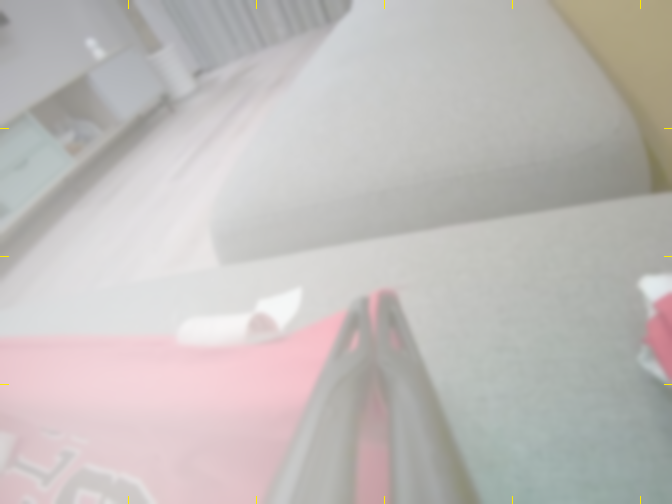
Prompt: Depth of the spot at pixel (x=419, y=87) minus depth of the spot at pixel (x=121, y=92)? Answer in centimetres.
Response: -192.0

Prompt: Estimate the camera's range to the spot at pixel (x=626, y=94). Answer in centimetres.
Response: 40.4

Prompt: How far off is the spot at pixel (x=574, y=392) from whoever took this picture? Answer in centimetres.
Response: 13.4

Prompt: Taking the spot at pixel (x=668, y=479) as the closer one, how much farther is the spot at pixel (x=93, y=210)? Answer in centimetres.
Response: 177.5

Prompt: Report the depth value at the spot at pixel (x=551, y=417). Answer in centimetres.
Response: 13.1

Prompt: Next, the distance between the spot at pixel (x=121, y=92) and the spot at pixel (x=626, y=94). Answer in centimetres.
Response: 273.8

